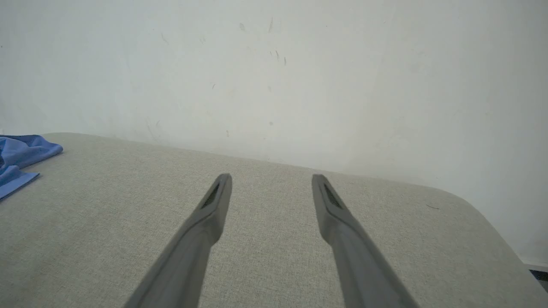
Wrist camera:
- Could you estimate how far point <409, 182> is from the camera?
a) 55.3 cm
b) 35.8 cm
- a
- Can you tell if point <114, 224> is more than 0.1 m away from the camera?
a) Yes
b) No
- a
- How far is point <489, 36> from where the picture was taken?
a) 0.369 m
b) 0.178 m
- a
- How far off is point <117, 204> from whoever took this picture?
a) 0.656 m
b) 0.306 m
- b
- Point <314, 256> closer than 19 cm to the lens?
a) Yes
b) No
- b
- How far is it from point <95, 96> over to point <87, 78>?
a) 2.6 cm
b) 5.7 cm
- b
